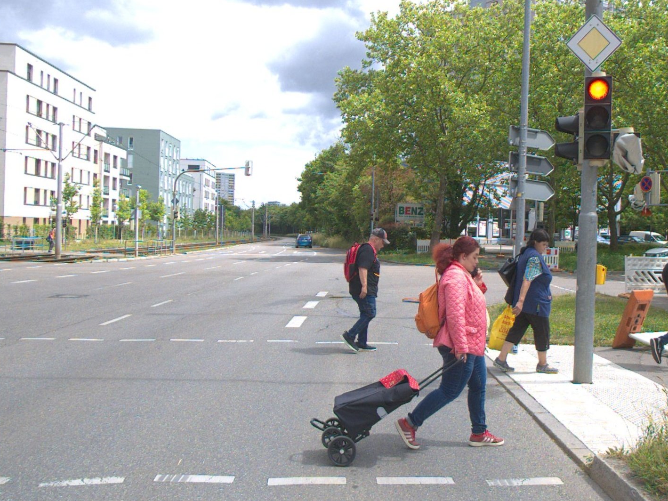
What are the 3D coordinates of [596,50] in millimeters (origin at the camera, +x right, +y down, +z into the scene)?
(2703, -1962, 7655)

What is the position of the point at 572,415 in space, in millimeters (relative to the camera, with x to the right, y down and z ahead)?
(2043, 1347, 6440)

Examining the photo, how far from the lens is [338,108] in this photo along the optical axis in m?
45.3

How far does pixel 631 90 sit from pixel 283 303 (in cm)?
2361

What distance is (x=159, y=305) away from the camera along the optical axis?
1592cm

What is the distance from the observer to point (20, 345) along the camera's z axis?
10542 mm

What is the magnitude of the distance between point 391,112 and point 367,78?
2907 millimetres

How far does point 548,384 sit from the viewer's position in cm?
768

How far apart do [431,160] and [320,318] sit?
35.2m

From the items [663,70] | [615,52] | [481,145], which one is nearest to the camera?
[615,52]

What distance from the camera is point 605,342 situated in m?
10.8

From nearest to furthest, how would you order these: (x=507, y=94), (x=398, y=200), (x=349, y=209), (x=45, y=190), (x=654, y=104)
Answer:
(x=654, y=104)
(x=507, y=94)
(x=398, y=200)
(x=349, y=209)
(x=45, y=190)

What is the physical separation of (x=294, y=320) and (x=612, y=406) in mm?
7359

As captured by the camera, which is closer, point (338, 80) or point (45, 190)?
point (338, 80)

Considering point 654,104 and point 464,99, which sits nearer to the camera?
point 654,104

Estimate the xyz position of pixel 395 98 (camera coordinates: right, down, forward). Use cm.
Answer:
(350, -821, 4268)

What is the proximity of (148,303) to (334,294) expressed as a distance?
479cm

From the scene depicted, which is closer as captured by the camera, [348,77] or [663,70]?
[663,70]

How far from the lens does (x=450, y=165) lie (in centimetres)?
4627

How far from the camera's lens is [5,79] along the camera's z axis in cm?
7167

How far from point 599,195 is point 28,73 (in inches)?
2169

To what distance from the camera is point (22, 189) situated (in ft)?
248

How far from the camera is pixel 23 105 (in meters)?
74.9
